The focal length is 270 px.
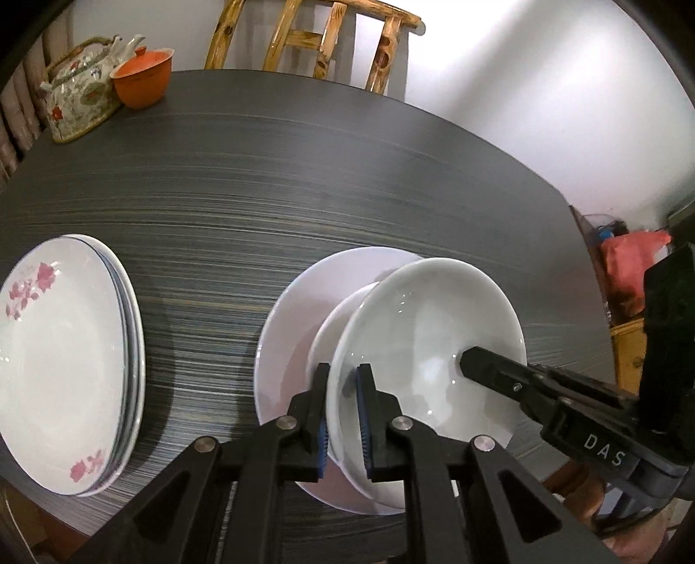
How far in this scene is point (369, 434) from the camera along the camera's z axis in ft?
0.252

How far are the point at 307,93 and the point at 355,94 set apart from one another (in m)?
0.082

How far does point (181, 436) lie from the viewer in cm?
12.5

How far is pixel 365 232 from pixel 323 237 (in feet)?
0.126

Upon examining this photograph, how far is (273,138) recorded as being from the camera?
0.757 ft

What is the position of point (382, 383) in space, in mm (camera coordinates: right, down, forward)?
(21, 44, 132)

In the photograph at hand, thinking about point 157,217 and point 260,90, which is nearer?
point 157,217

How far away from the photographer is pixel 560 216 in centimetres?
45.1

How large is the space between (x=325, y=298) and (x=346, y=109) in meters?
0.294

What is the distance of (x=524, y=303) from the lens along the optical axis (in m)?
0.268

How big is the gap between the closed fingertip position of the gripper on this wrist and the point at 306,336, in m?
0.024

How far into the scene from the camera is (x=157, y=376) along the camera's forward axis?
5.22 inches

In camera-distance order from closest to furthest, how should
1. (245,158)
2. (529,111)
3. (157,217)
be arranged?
(157,217) < (245,158) < (529,111)

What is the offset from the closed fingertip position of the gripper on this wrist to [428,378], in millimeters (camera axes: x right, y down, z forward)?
(50, 11, 12)

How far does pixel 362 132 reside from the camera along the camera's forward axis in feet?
0.915

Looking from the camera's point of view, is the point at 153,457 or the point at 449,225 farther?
the point at 449,225

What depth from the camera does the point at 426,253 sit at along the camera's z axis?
23.6 cm

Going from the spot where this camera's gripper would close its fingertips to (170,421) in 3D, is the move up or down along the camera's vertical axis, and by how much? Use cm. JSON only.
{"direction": "down", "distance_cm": 4.1}

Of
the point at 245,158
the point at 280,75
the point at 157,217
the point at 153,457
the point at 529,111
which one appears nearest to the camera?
the point at 153,457

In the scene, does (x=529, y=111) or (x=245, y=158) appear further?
(x=529, y=111)

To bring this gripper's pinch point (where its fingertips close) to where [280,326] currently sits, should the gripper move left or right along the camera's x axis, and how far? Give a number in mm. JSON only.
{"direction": "left", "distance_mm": 31}

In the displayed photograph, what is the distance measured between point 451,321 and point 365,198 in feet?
0.488

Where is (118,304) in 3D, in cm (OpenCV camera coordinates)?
(-11.5, 0.3, 10.1)

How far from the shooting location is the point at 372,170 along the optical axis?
0.254m

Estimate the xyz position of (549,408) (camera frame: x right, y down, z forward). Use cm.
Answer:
(9.6, 5.1, 8.7)

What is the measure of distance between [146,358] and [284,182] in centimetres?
17.8

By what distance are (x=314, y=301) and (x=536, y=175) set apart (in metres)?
0.700
